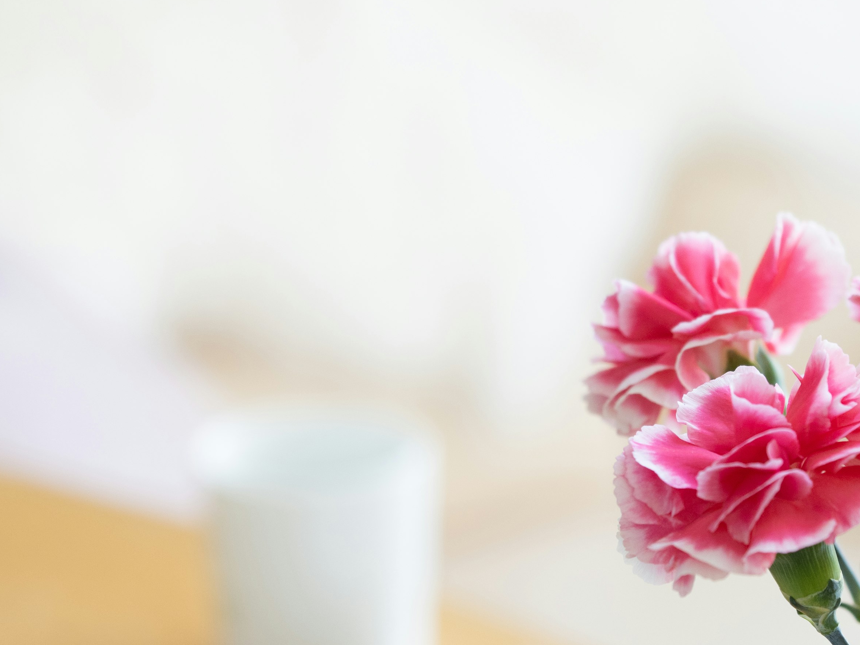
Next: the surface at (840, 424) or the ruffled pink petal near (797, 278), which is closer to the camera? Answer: The surface at (840, 424).
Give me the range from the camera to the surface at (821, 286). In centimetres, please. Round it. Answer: Roughly 46 cm.
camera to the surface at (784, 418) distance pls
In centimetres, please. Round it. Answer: Roughly 40 cm.
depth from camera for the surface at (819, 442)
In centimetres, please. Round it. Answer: Roughly 40 cm.
